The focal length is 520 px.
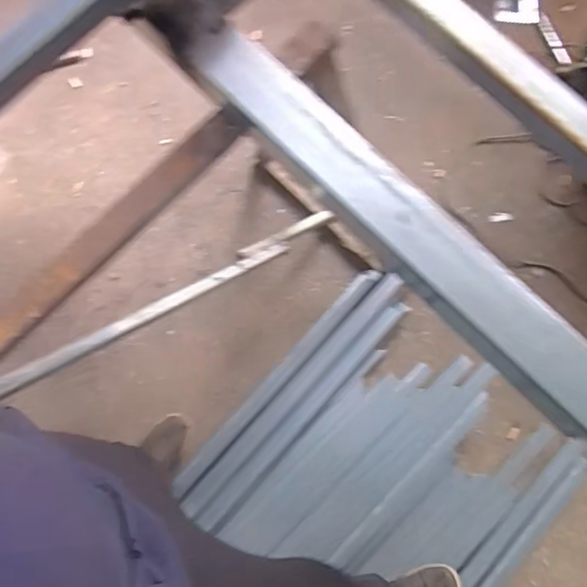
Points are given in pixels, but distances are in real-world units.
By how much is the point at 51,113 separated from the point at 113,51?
29.1 cm

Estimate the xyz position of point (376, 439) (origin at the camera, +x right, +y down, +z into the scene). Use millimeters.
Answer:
(217, 380, 1313)

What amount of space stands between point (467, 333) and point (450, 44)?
0.389 meters

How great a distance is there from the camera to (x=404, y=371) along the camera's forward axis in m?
1.397

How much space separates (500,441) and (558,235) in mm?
657

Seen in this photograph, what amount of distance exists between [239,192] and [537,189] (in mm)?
922

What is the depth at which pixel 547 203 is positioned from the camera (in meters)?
1.559

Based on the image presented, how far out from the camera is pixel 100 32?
176.4 cm

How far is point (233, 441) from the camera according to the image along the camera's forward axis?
1356mm

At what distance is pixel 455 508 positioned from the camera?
132.2 cm

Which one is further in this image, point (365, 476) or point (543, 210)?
point (543, 210)

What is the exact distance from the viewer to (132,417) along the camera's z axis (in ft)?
4.816

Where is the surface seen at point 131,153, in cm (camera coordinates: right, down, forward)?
(-51.0, -44.1, 171.9)

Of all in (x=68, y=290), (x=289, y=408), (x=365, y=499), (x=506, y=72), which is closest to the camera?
(x=506, y=72)

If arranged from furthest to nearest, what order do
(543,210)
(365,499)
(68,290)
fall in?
(543,210), (365,499), (68,290)

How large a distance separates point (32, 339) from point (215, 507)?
718 millimetres

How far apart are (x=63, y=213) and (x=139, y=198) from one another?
1065 mm

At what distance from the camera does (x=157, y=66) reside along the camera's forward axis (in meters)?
1.798

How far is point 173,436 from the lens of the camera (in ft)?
4.649

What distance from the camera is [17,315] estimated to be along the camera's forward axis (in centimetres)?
75.0

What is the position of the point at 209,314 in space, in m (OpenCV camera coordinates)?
(-0.236, 0.065, 1.501)

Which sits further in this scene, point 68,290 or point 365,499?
point 365,499

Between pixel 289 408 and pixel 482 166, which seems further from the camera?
pixel 482 166
